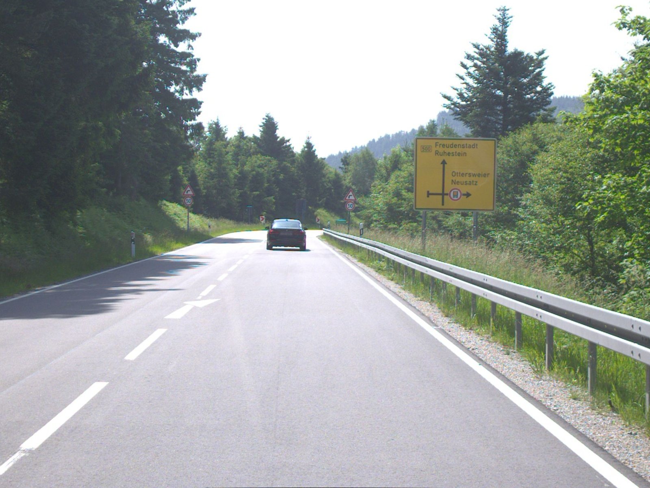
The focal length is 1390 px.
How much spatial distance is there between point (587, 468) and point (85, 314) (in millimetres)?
13531

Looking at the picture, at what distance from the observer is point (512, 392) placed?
1210 cm

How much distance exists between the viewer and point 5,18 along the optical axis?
40.6 metres

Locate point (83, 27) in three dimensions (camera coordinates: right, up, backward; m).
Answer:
(-7.71, 6.86, -44.30)

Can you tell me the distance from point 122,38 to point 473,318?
29.7m

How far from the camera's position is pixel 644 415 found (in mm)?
10541

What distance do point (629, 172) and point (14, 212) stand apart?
68.4ft

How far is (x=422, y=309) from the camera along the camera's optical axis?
2253cm

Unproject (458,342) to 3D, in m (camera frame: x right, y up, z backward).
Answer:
(1.62, -1.18, -16.88)

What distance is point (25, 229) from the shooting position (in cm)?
4210

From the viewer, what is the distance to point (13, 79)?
4387 cm

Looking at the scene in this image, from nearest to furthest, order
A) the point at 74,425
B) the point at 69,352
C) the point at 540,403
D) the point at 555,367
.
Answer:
the point at 74,425 < the point at 540,403 < the point at 555,367 < the point at 69,352

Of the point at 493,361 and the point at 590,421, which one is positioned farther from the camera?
the point at 493,361

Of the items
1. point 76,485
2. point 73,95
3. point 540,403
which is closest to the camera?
point 76,485

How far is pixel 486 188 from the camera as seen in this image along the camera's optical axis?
38212 mm

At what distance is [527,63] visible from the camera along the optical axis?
72.8 m

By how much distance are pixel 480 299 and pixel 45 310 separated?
7039mm

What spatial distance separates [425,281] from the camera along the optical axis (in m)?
30.0

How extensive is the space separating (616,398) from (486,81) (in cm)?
6335

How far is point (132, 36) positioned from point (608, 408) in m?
37.9

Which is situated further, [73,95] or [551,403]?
[73,95]

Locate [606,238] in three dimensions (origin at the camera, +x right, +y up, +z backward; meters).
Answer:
(7.34, 0.13, -36.40)
